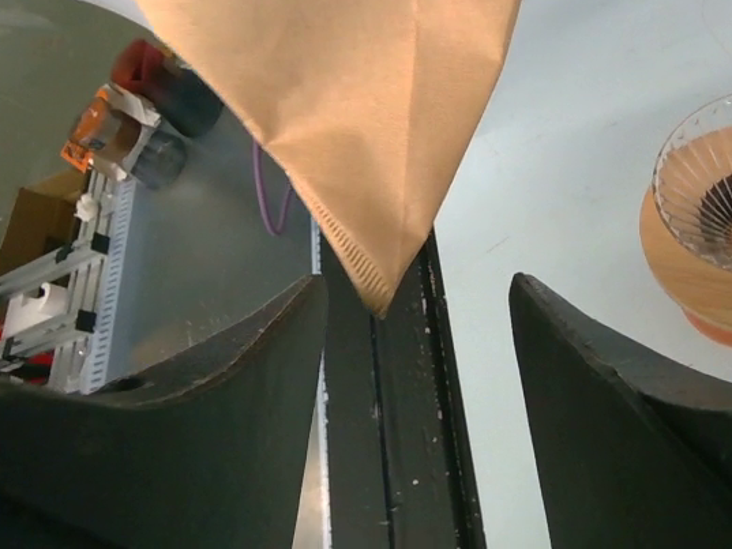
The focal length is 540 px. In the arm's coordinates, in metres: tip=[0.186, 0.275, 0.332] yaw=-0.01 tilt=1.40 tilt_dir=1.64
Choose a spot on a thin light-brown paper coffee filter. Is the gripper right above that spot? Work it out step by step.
Thin light-brown paper coffee filter: at (348, 21)
Spot straight below the gripper: (417, 285)
Gap right in the image ~ 0.012 m (measured parallel to the ground, though from here the point appears left of the landing spot)
Gap up in the image ~ 0.039 m
Image right, in the arm's axes = (cos(yaw), sin(yaw)) = (cos(-0.01), sin(-0.01)) = (1.000, -0.010)
Image up, in the arm's axes = (-sin(yaw), cos(yaw)) = (0.010, 1.000)
Move = gap right * image right + gap up * image up = 0.012 * (1.000, -0.010) + 0.039 * (0.010, 1.000) = (0.012, 0.039) m
Goal = tip + move = (0.186, 0.275) + (0.012, 0.039) = (0.198, 0.314) m
Distance to move = sqrt(0.012**2 + 0.039**2) = 0.041 m
Lined up (within 0.02 m)? 0.041 >= 0.02, so no
